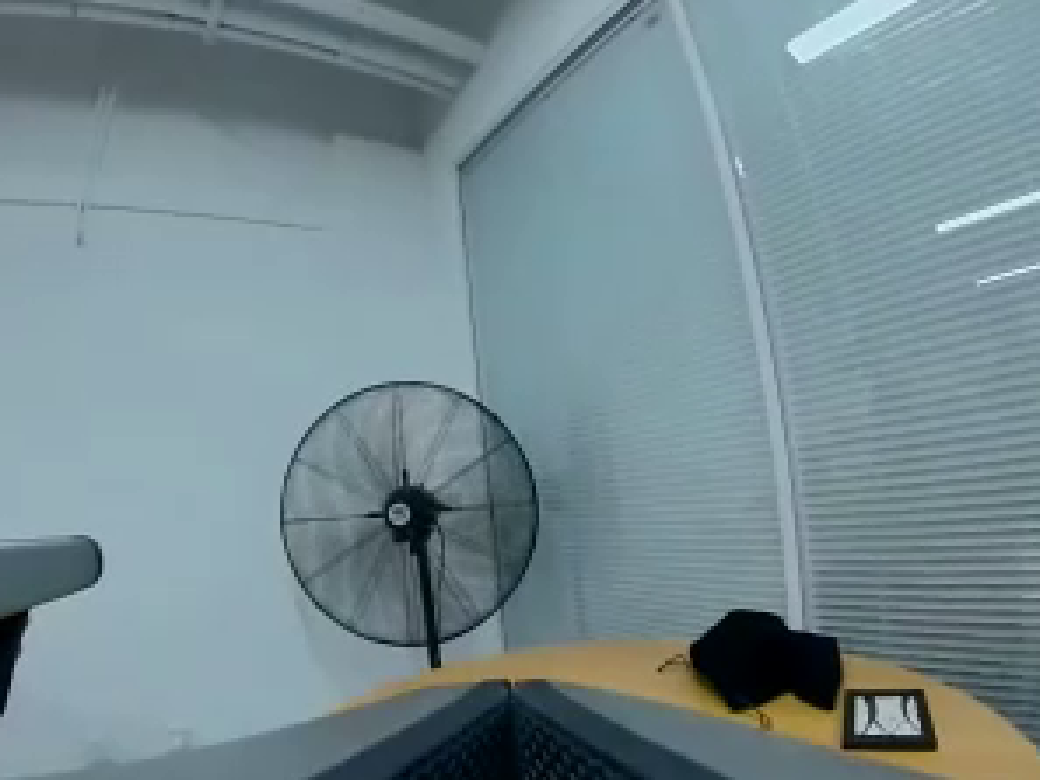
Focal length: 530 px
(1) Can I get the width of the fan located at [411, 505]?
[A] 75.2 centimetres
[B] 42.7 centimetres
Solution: [A]
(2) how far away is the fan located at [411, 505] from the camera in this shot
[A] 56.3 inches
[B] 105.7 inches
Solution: [A]
